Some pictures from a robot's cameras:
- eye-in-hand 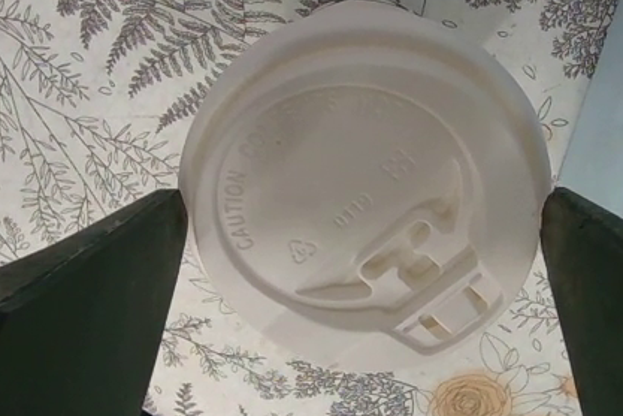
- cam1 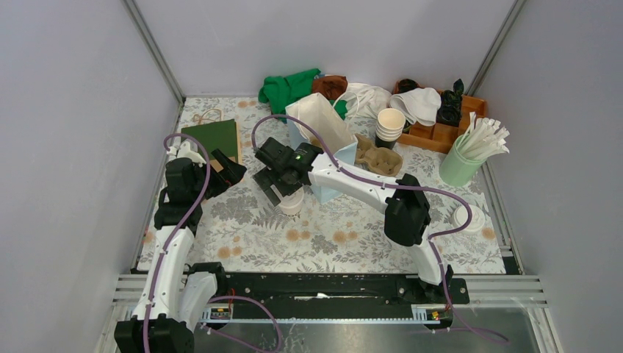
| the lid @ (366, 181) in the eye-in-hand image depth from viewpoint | 14.3 centimeters |
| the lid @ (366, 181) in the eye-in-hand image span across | 8.3 centimeters |
